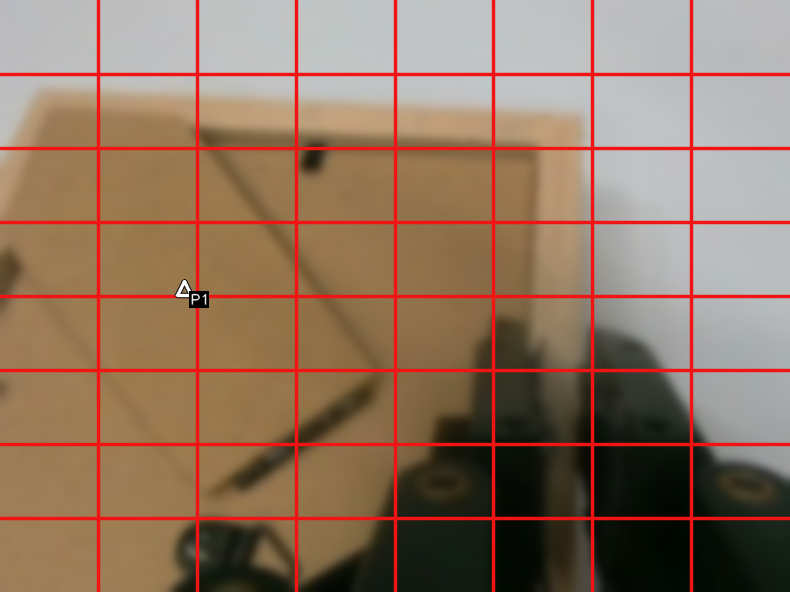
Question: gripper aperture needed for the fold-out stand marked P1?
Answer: About 3.4 centimeters

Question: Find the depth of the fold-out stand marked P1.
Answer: About 10.2 centimeters

